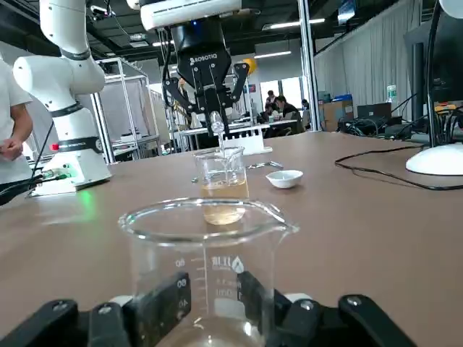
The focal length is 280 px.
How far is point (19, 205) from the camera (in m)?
0.745
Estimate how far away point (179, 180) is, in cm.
76.9
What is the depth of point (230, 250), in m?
0.112
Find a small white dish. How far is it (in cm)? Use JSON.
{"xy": [285, 178], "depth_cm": 50.4}
